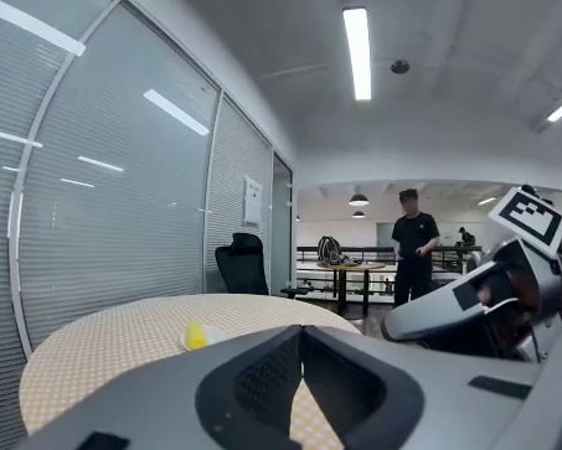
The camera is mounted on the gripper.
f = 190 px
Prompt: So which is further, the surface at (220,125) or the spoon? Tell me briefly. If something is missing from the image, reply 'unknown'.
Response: unknown

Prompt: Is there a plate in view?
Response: yes

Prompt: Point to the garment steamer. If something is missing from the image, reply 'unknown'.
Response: unknown

